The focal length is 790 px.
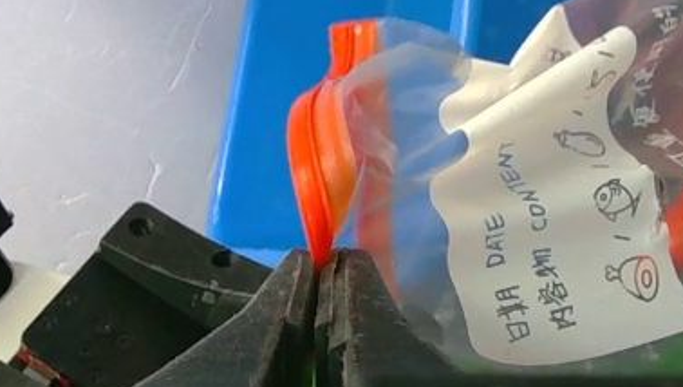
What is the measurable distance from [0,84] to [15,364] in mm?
489

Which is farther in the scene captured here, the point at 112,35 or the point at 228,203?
the point at 112,35

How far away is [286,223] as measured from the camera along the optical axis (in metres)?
0.632

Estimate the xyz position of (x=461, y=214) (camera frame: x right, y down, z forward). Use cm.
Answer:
(2.5, 0.4, 16.4)

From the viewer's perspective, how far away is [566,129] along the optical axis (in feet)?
0.560

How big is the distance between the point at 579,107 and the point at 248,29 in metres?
0.491

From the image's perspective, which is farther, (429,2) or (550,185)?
(429,2)

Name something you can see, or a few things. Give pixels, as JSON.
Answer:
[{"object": "orange-red zipper", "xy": [311, 140]}]

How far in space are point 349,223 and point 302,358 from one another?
0.035 metres

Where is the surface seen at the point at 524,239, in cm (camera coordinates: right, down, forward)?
(3.9, 1.0, 16.6)

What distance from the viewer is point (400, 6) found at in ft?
2.195

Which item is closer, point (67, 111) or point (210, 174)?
point (67, 111)

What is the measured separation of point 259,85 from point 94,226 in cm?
20.6

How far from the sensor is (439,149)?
0.166 m

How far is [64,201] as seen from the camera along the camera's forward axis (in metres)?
0.693

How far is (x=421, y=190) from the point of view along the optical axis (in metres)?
0.161

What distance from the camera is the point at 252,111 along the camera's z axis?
628 mm

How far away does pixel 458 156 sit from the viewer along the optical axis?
16.6 cm
